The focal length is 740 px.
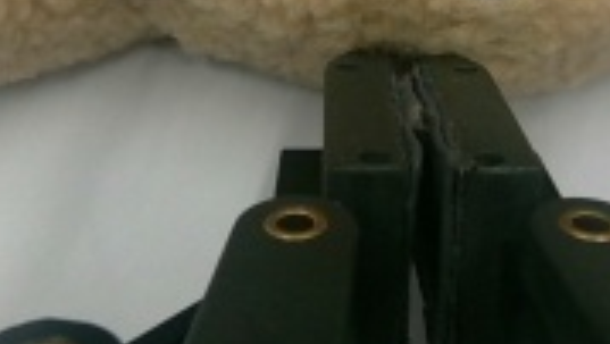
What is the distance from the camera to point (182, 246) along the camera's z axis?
0.110 meters

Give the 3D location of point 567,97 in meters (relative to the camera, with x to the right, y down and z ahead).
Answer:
(0.038, -0.011, 0.104)

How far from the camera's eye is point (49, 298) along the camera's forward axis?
0.354 ft

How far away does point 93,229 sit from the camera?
11.2 cm

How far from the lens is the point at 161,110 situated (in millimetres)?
119

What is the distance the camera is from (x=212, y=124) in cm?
11.3

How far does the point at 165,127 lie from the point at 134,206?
1.4 centimetres

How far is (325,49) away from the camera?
0.104 metres

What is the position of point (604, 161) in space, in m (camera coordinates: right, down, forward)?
(0.047, -0.002, 0.112)

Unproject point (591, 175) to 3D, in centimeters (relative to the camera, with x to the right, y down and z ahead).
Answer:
(4.4, 0.1, 11.2)

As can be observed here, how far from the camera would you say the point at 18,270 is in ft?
0.360

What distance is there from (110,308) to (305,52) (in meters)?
0.045

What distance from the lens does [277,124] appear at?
0.345 feet

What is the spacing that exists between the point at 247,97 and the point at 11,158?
3.9cm

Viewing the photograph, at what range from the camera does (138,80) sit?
0.109m
